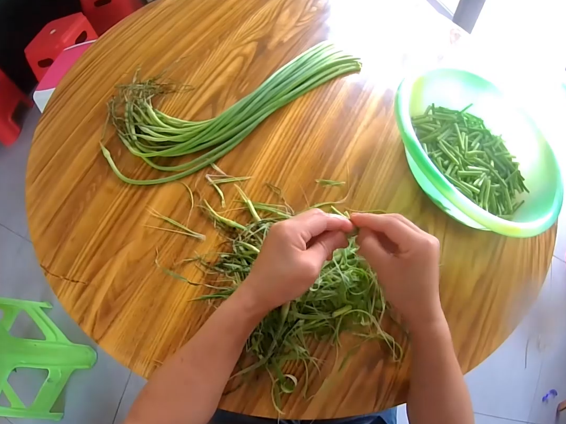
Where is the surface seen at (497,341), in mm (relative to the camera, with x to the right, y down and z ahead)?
(305, 168, 352)

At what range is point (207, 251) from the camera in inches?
15.42

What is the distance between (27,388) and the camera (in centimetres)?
68.1

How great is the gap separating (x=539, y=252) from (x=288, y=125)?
464 mm

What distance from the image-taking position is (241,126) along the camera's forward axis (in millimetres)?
470

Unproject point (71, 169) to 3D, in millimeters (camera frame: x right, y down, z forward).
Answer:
(-351, -83, 458)

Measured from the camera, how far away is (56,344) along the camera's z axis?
0.722 m

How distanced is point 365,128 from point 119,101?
1.369ft

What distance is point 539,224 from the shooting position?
0.321 meters

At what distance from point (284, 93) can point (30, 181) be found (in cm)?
47.7

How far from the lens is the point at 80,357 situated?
30.61 inches

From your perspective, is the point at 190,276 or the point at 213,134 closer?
the point at 190,276

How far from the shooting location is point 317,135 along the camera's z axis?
1.568 feet

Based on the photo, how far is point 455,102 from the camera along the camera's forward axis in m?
0.496

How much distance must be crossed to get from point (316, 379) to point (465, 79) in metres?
0.505

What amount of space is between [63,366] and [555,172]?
4.208ft

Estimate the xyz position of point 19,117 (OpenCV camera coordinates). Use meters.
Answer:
(-1.402, -0.581, 1.267)

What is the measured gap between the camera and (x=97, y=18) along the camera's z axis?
1.511 m

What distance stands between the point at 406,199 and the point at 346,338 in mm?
212
